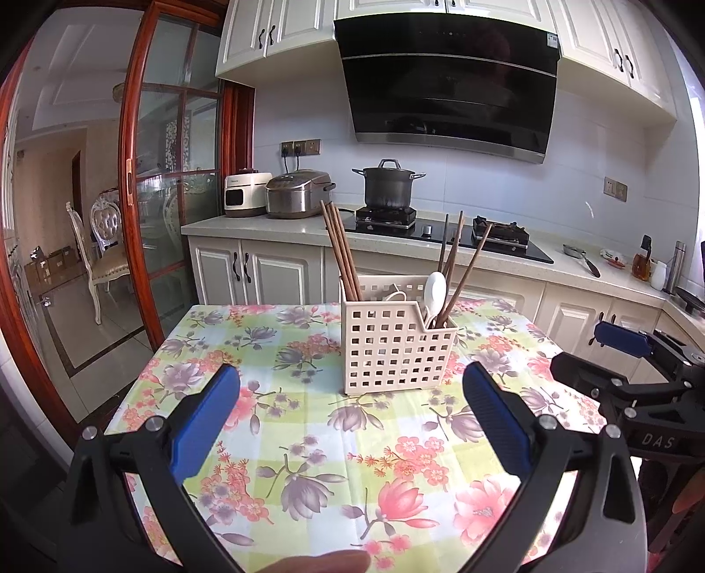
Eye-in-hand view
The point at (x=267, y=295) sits 108.3 centimetres from the camera.
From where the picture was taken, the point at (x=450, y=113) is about 91.5 centimetres away.
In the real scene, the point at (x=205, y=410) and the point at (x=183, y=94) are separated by 166.4 centimetres, point to point.
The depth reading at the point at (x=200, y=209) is 139.6 centimetres.
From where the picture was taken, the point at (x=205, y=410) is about 8.2 centimetres away.
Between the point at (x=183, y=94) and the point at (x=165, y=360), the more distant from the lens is the point at (x=183, y=94).
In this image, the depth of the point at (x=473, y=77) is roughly 74.6 centimetres.
